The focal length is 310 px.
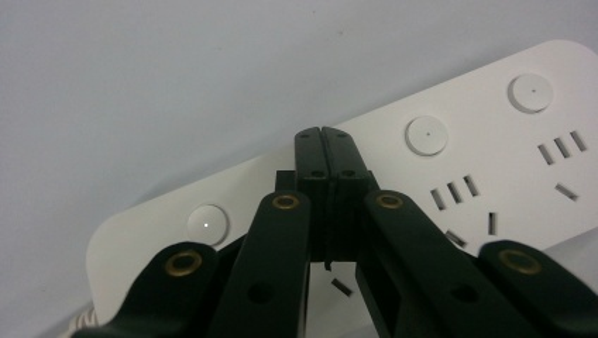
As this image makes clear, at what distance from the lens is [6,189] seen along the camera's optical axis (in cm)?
15.0

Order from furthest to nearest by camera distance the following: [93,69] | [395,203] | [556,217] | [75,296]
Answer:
1. [93,69]
2. [75,296]
3. [556,217]
4. [395,203]

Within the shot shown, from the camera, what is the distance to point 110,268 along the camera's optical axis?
108mm

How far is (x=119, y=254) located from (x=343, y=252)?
81mm

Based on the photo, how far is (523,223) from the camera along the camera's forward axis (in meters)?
0.11

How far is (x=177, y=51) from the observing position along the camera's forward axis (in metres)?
0.16

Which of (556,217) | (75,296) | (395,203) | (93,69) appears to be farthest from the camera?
(93,69)

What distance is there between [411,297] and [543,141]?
0.10 m

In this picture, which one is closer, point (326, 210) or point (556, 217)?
point (326, 210)

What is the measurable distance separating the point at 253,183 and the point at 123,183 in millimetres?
75

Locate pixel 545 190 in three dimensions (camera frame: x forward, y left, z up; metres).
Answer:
(0.110, -0.089, -0.008)

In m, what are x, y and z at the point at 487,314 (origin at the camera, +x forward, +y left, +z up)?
(0.044, -0.027, -0.021)

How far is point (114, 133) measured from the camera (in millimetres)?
153

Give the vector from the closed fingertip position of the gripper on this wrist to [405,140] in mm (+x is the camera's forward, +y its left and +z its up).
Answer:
(8, -35, 6)

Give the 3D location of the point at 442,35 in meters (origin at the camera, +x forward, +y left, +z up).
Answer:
(0.156, -0.073, 0.068)

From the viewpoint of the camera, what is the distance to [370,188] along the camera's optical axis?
85 millimetres

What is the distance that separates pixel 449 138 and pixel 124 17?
17.6 cm

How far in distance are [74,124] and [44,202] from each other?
0.133 feet

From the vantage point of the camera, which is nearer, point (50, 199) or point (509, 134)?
point (509, 134)

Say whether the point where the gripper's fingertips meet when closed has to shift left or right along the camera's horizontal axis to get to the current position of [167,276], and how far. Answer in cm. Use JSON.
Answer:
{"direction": "left", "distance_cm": 2.9}

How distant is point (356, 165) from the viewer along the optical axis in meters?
0.09

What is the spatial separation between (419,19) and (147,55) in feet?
0.47

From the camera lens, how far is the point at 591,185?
11.0 cm

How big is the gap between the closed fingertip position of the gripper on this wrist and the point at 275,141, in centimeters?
4.4

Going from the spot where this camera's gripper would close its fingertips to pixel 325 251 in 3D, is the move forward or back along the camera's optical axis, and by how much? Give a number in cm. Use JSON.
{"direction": "back", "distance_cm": 2.1}

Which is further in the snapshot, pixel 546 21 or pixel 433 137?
pixel 546 21

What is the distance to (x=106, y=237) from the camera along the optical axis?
0.11 meters
